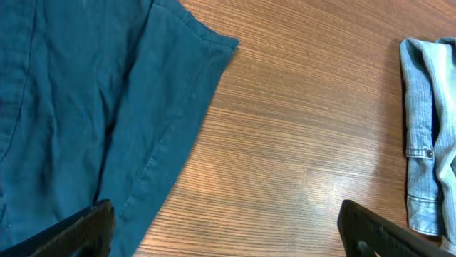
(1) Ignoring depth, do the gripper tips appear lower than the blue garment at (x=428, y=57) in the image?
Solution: Yes.
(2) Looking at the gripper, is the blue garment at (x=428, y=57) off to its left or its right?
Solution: Right.
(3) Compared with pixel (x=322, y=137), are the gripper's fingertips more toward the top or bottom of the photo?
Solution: Bottom.
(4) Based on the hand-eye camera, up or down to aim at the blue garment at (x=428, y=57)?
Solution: Up.
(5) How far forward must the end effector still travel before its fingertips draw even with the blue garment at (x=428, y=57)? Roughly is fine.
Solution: Roughly 0.22 m.
